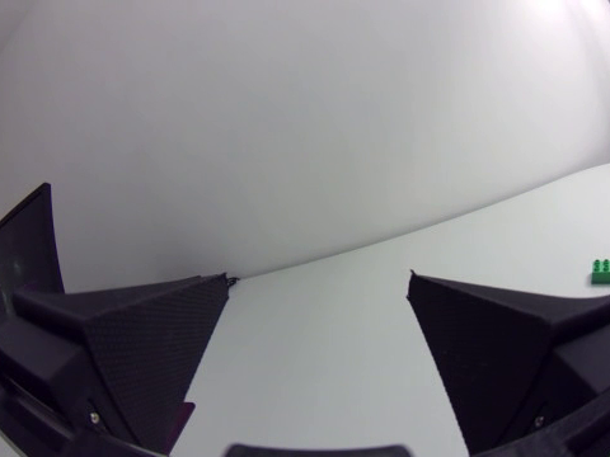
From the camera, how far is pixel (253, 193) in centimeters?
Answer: 79.9 centimeters
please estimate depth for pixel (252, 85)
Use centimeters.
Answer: 71.7 centimeters
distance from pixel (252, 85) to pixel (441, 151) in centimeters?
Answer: 55.2 centimeters
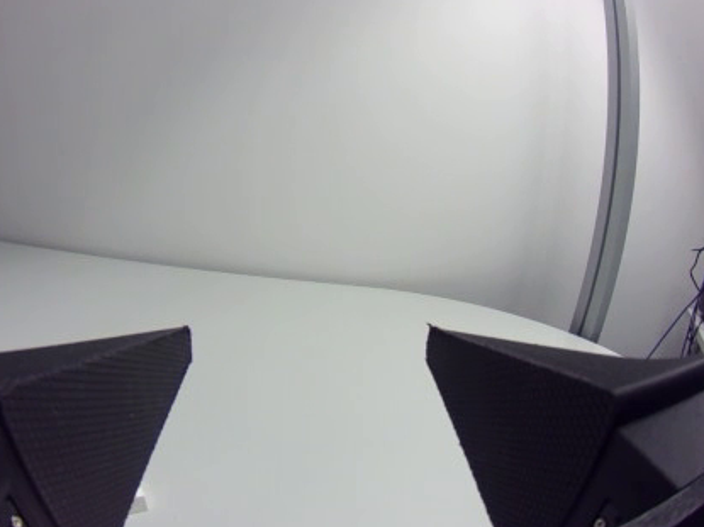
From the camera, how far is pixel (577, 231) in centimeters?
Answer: 85.0 centimeters
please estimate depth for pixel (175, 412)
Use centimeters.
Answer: 32.9 centimeters
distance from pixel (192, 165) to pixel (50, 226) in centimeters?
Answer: 41.5 centimeters
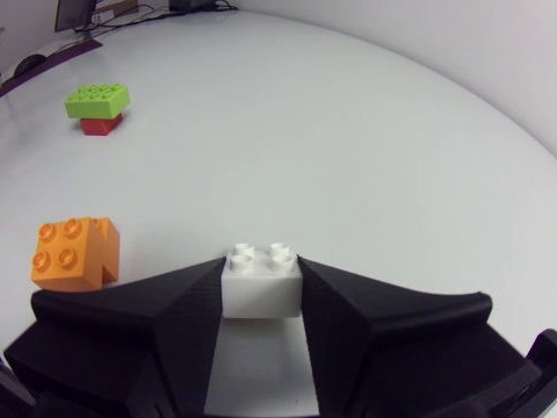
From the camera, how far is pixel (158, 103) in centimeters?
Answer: 24.6 centimeters
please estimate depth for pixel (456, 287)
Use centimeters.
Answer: 13.4 centimeters
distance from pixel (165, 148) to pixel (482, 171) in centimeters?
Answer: 31.0 centimeters
